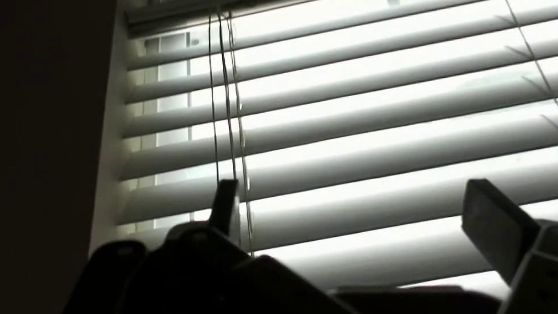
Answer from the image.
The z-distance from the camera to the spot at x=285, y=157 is 38.1 centimetres.
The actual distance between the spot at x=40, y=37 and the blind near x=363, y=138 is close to 34.4 centimetres.
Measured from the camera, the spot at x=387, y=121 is 37.9 centimetres away.
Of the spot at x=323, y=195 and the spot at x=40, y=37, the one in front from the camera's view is the spot at x=323, y=195.
